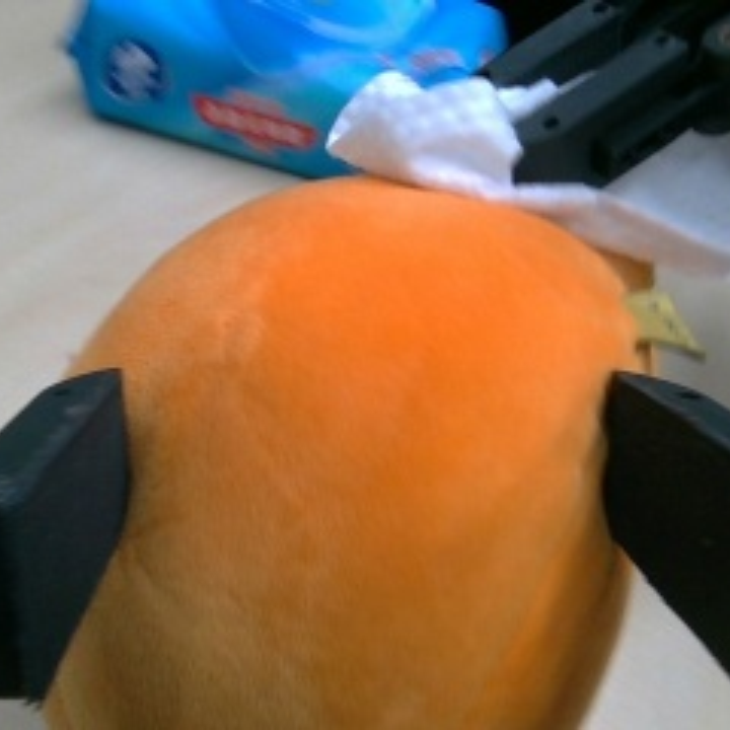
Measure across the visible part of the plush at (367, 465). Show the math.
True span ≈ 6.3 cm
Opposite edges: (132, 446), (596, 484)
Span in the image = sqrt((596 - 132)^2 + (484 - 446)^2) = 466 px
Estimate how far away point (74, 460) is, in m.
0.073
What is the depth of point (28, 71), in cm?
36.7
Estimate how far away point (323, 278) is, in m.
0.092
